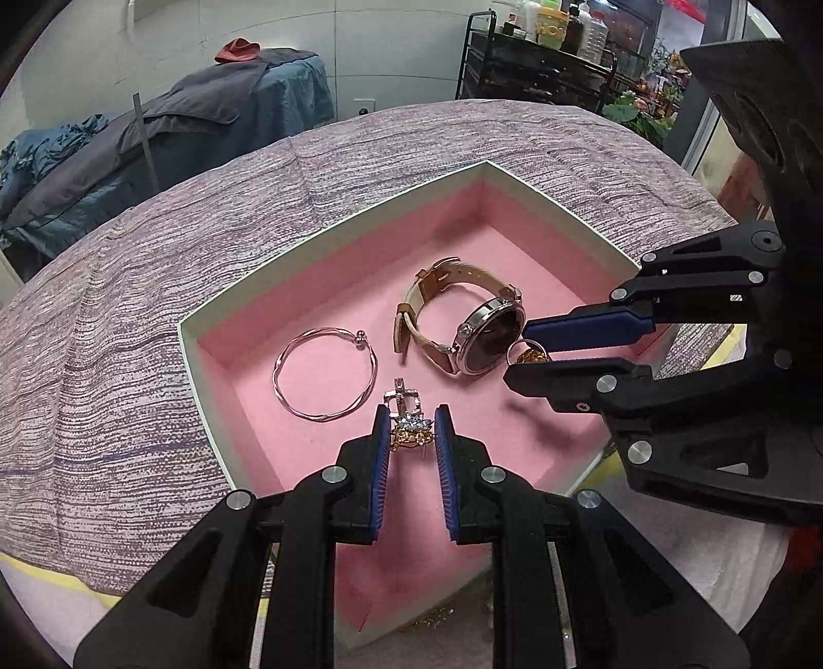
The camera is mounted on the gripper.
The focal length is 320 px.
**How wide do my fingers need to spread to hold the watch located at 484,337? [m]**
0.059 m.

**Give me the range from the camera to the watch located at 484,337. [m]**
0.132 m.

